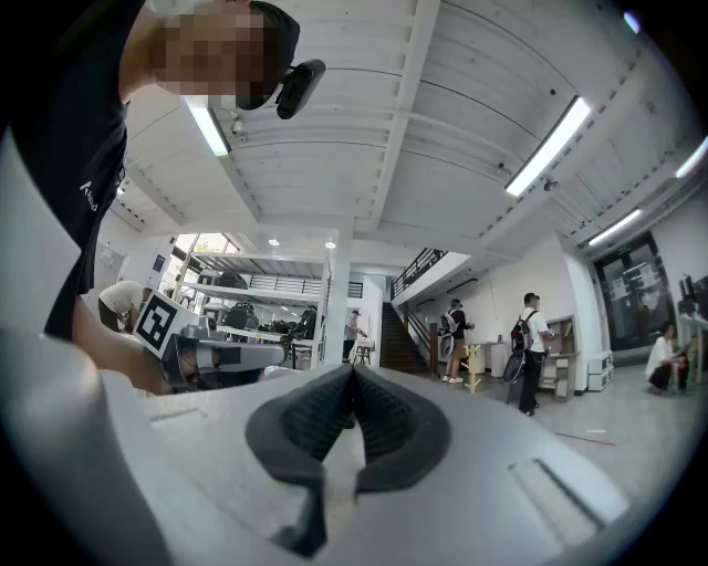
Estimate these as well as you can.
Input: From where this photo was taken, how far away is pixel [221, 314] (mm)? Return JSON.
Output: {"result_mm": 1673}
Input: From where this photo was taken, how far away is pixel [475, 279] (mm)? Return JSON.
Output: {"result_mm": 3821}
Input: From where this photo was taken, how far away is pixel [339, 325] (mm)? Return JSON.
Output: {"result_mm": 2184}
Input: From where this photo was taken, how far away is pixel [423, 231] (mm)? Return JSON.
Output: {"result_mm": 2773}
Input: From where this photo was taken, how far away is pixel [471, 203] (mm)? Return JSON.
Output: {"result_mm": 2098}
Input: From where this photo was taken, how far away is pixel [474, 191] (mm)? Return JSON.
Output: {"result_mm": 1887}
